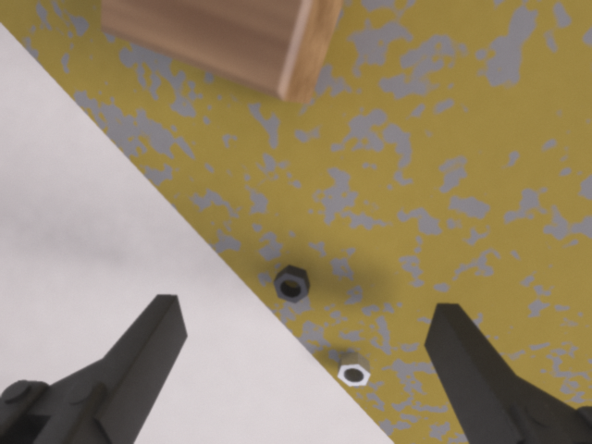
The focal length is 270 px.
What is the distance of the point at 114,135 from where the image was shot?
4.00 inches

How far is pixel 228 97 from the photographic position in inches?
3.48

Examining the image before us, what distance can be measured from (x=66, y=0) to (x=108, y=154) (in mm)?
49

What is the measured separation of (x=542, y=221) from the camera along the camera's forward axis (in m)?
0.09

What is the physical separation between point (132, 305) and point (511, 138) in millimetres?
173

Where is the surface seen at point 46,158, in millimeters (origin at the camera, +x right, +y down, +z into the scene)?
(-105, -27, 112)

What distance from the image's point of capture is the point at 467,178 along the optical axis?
8.5cm

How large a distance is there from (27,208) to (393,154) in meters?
0.16

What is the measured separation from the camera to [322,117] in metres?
0.09

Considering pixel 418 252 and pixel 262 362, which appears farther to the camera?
pixel 262 362

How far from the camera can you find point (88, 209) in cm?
11.8

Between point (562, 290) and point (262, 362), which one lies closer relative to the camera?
point (562, 290)

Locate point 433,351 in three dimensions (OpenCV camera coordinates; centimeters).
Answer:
(4.7, 4.4, 9.0)

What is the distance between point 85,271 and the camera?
0.13 m

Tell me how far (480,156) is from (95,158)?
0.460 feet

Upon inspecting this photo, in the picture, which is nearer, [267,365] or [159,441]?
[267,365]

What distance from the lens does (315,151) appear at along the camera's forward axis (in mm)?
90
